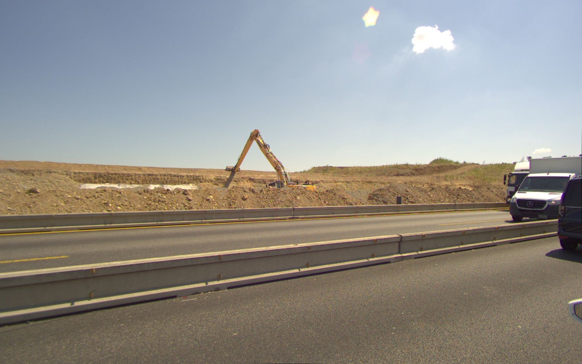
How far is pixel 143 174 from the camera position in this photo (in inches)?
1405

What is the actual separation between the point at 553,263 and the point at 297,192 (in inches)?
575

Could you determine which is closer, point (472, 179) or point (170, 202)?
point (170, 202)

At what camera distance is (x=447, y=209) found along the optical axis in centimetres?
1800

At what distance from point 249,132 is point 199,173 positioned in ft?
27.8

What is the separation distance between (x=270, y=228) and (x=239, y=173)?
110 ft

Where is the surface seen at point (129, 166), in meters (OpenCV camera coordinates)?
(-19.76, -2.00, 36.07)

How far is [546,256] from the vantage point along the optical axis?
6437 millimetres

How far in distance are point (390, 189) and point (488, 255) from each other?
19.6m

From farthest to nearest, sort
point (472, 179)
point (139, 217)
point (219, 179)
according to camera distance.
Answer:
point (472, 179) > point (219, 179) > point (139, 217)

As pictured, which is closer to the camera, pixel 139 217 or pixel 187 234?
pixel 187 234

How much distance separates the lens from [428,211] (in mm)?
16761

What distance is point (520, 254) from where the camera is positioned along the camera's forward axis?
6650mm

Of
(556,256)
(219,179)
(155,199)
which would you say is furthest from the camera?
(219,179)

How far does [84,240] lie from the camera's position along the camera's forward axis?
725 cm

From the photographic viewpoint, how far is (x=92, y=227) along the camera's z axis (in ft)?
30.3

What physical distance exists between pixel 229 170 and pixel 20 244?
1408 inches

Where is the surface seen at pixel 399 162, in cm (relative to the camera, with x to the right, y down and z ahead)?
(2818, -545, 7921)

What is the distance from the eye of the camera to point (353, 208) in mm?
14909

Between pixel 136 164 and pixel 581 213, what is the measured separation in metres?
40.0

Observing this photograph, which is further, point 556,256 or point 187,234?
point 187,234

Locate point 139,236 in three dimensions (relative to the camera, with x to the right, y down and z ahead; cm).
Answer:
(-399, 131, 775)

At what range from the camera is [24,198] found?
1316 cm
